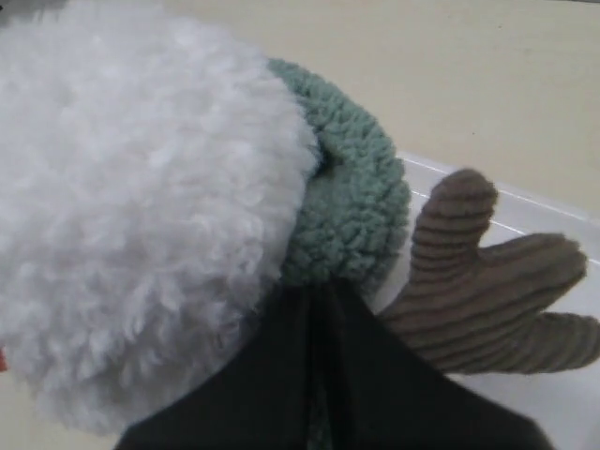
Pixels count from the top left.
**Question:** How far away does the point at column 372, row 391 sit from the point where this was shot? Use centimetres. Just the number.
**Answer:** 6.6

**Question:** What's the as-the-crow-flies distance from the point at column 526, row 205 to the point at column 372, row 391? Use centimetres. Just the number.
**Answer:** 19.2

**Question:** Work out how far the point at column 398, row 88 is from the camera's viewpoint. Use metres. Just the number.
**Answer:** 0.309

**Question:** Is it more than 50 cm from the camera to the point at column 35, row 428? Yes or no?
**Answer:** No.

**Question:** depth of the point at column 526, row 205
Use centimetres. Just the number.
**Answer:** 22.7

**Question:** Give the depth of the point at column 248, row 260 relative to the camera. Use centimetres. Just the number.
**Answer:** 9.8

